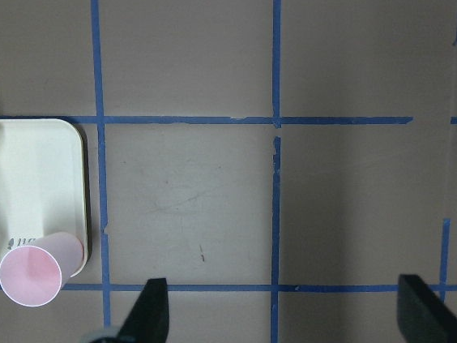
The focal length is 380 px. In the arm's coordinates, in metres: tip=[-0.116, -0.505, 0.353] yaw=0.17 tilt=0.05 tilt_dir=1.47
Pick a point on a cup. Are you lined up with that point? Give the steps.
Cup: pixel (37, 267)
Spot straight below the gripper: (259, 173)
Gap right in the image ≈ -0.290 m
Gap up in the image ≈ -0.109 m
Image right, in the arm's axes = (cos(yaw), sin(yaw)) = (cos(0.17), sin(0.17)) = (0.986, 0.169)
Image up, in the arm's axes = (-sin(yaw), cos(yaw)) = (-0.169, 0.986)
Move = gap right × image right + gap up × image up = -0.290 × (0.986, 0.169) + (-0.109) × (-0.169, 0.986) = (-0.268, -0.156) m
Goal = tip + move = (-0.116, -0.505) + (-0.268, -0.156) = (-0.384, -0.661) m
Length of the move = √((-0.268)² + (-0.156)²) = 0.310 m
Lined up (within 0.02 m)? 0.310 ≥ 0.02, so no
